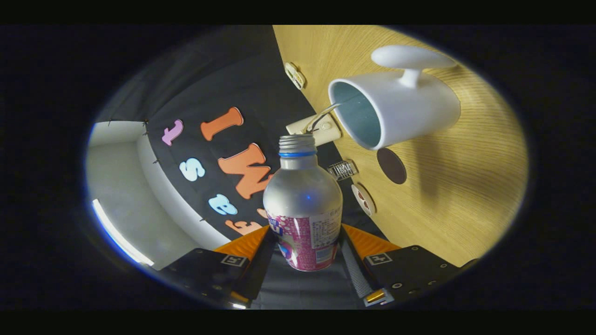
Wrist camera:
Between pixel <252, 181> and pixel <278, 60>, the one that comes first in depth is pixel <278, 60>.
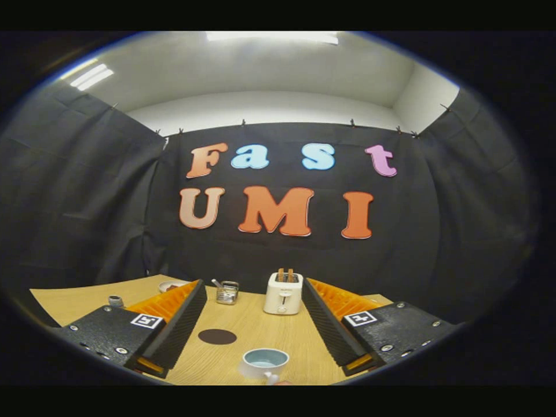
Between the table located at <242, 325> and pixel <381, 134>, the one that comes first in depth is the table located at <242, 325>.
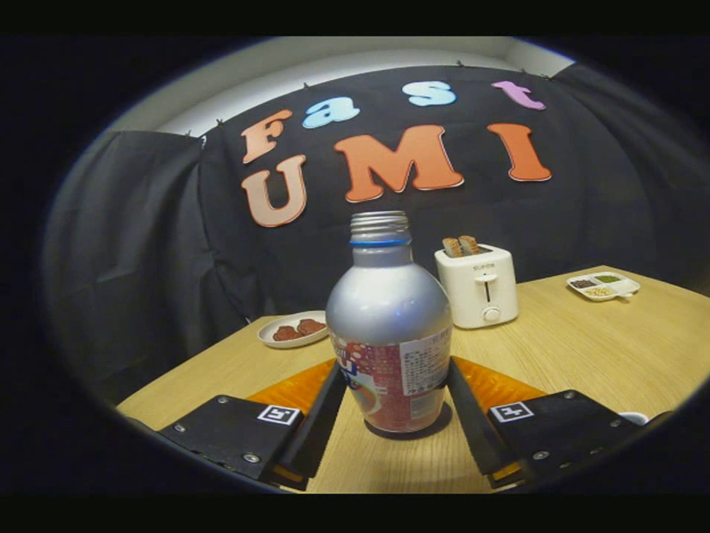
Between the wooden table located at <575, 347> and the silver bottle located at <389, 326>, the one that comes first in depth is the silver bottle.
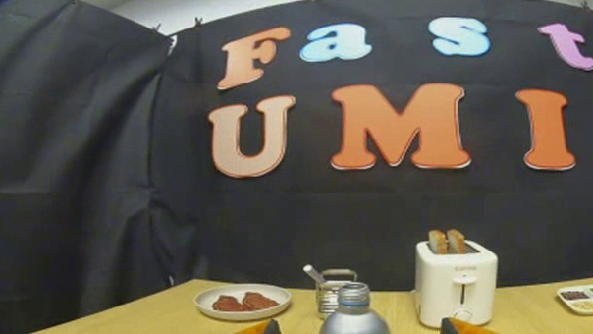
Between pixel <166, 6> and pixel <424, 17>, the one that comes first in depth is pixel <424, 17>.
